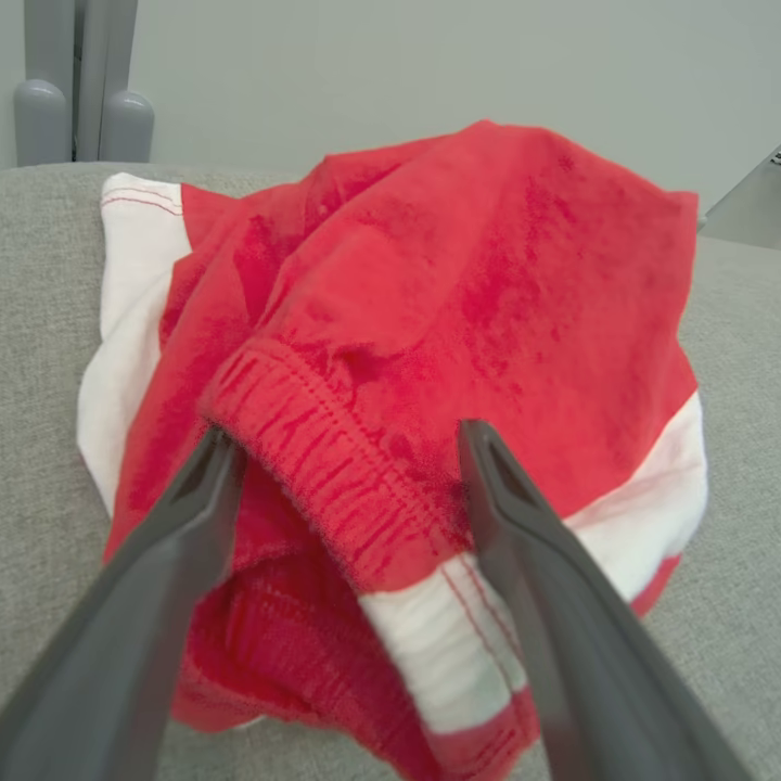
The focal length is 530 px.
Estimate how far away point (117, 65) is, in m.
0.429
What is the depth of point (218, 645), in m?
0.102
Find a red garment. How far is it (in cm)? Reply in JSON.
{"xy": [431, 289], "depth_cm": 11.4}
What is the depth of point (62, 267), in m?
0.187
